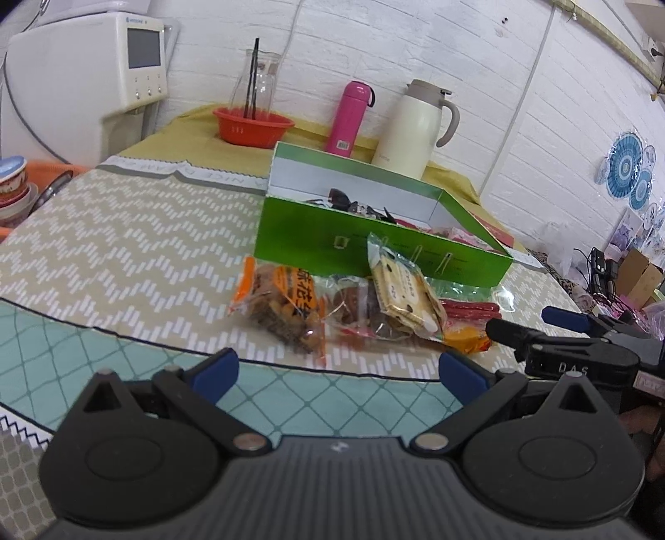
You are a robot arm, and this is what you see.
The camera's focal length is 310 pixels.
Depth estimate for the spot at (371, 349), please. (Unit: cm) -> 23.9 cm
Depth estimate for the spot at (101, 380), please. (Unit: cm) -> 7.0 cm
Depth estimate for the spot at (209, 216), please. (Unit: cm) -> 32.0 cm
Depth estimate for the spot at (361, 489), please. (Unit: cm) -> 4.6 cm
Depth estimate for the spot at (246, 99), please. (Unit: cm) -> 55.2 cm
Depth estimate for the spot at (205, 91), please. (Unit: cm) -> 62.2 cm
